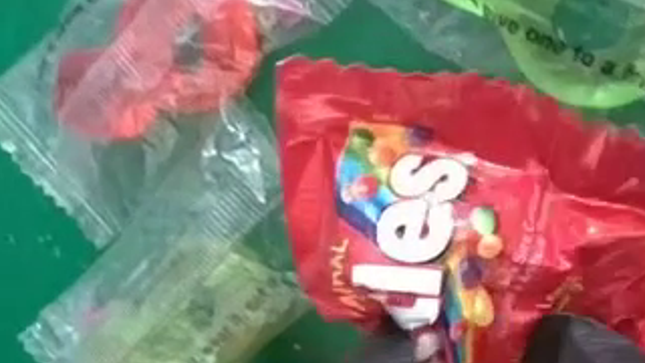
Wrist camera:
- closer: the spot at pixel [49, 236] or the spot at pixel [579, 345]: The spot at pixel [579, 345]
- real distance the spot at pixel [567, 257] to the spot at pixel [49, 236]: 4.8 in
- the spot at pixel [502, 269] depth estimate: 3.7 in
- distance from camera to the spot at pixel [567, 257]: 3.7 in
